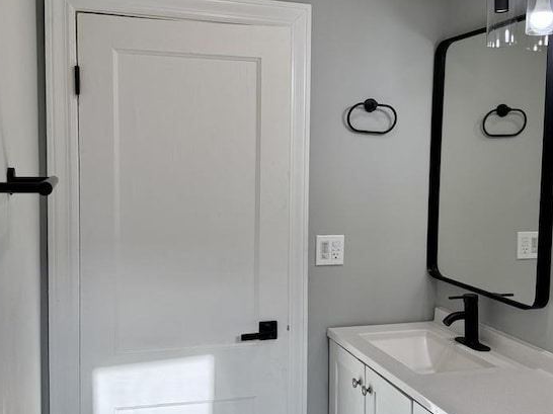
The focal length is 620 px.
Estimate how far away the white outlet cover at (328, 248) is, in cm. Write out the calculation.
Edge pixels: (330, 234), (330, 266)
Real size: about 12.3 cm
Apparent size = 266 - 234 = 32 px
Distance from the camera = focal length * real size / apparent size = 620 * 12.3 / 32 = 238.3 cm
